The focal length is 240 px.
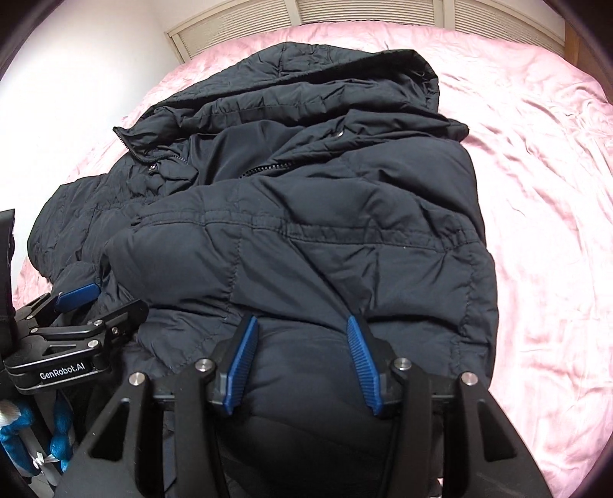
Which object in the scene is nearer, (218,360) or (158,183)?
(218,360)

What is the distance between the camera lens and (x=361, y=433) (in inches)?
2.90

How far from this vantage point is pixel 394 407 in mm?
60

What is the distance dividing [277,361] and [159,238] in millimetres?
103

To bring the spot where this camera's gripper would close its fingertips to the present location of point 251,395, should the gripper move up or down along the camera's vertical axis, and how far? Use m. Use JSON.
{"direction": "down", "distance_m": 0.024}

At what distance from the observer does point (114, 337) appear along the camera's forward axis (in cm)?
11.5

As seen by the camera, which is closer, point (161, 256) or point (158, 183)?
point (161, 256)

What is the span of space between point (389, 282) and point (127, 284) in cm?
18.2

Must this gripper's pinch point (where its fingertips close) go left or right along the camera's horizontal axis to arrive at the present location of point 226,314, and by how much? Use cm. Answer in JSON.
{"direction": "left", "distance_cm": 4.4}

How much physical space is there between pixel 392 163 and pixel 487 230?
0.117 meters

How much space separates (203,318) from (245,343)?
49 mm

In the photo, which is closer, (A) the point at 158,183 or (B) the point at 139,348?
(B) the point at 139,348

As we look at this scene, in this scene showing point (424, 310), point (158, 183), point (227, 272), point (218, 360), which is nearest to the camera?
point (218, 360)

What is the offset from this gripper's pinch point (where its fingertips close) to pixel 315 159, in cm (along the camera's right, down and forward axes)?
(0.8, -11.4, 4.6)

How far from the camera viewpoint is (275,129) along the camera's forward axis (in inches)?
8.07

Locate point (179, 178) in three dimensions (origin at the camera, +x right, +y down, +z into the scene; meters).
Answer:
(-0.128, -0.081, 0.208)

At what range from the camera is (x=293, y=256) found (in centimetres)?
12.0

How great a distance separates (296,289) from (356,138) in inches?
4.92

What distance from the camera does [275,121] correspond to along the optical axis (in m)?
0.216

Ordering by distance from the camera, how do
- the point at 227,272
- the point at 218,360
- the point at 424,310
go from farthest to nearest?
the point at 227,272 > the point at 424,310 > the point at 218,360

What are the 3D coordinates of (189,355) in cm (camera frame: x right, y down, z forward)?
(-6.2, 5.3, 11.0)

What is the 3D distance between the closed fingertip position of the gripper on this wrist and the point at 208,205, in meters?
0.090

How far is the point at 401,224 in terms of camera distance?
115mm

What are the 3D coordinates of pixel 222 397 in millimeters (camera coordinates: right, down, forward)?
(-25, 44, 61)

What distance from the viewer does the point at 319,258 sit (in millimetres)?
120

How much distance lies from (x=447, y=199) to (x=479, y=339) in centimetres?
7.9

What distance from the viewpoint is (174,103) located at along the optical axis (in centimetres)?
26.7
